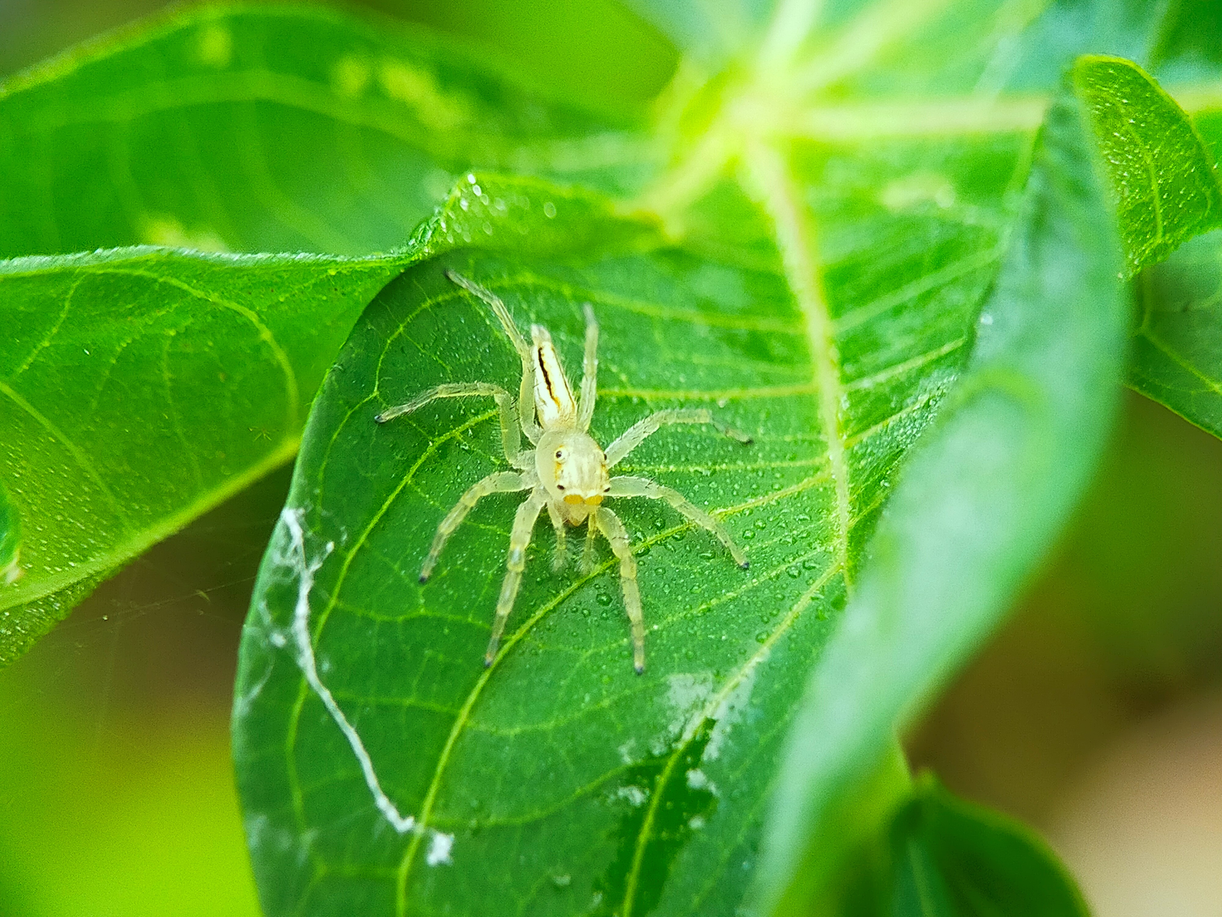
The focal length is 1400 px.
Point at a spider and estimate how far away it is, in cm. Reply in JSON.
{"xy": [561, 465], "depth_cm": 6.8}
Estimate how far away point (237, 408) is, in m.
0.064
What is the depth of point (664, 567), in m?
0.060
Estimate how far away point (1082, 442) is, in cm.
4.3
